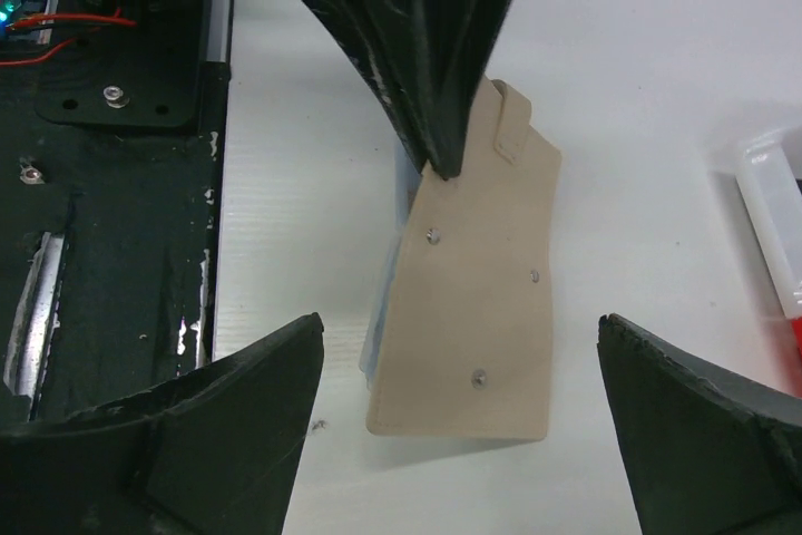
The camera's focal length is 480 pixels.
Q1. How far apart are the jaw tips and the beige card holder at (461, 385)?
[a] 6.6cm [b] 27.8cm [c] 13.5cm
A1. [a]

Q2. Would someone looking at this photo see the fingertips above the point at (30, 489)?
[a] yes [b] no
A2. [a]

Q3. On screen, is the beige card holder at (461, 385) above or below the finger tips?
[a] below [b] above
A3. [a]

